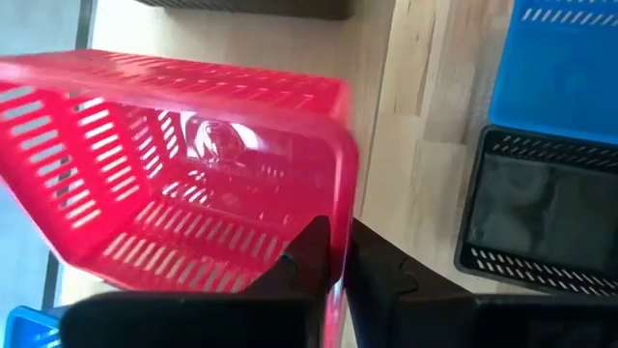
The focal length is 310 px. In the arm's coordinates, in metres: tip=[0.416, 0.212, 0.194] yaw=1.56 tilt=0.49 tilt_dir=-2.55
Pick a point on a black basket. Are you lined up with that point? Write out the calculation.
Black basket: at (531, 270)
Going straight down, the gripper lands at: (383, 206)
Gap right in the picture ~ 0.125 m
Gap up in the picture ~ -0.055 m
Picture right, in the arm's axes = (cos(yaw), sin(yaw)) = (cos(1.56), sin(1.56)) = (0.011, 1.000)
Picture up, in the arm's axes = (-sin(yaw), cos(yaw)) = (-1.000, 0.011)
Move = gap right * picture right + gap up * picture up = 0.125 * (0.011, 1.000) + (-0.055) * (-1.000, 0.011) = (0.056, 0.124) m
New position = tip + move = (0.416, 0.212) + (0.056, 0.124) = (0.472, 0.336) m
Length of the move = sqrt(0.056**2 + 0.124**2) = 0.136 m
Lined up (within 0.02 m)? 0.136 >= 0.02, so no
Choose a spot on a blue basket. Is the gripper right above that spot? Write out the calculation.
Blue basket: at (556, 81)
Going straight down, the gripper lands at: (383, 206)
Gap right in the picture ~ 0.149 m
Gap up in the picture ~ 0.108 m
Picture right, in the arm's axes = (cos(yaw), sin(yaw)) = (cos(1.56), sin(1.56)) = (0.011, 1.000)
Picture up, in the arm's axes = (-sin(yaw), cos(yaw)) = (-1.000, 0.011)
Move = gap right * picture right + gap up * picture up = 0.149 * (0.011, 1.000) + 0.108 * (-1.000, 0.011) = (-0.106, 0.150) m
New position = tip + move = (0.416, 0.212) + (-0.106, 0.150) = (0.310, 0.362) m
Length of the move = sqrt((-0.106)**2 + 0.150**2) = 0.184 m
Lined up (within 0.02 m)? 0.184 >= 0.02, so no
